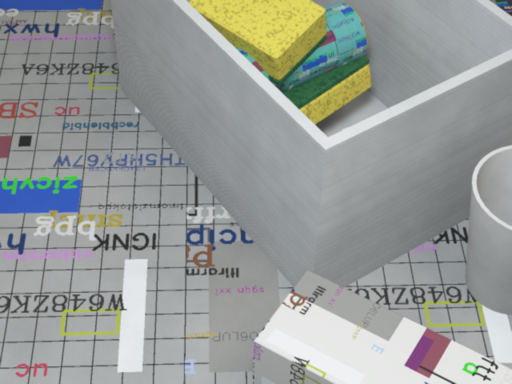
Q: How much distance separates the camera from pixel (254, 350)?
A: About 25.7in from the camera.
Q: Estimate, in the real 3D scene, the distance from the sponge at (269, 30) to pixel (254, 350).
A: About 10.0in, straight-line.
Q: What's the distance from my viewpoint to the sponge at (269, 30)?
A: It's 29.9in away.
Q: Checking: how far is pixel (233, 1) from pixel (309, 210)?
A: About 7.9in.
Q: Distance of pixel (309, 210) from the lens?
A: Close to 26.8in.
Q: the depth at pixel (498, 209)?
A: Estimated at 29.7in.
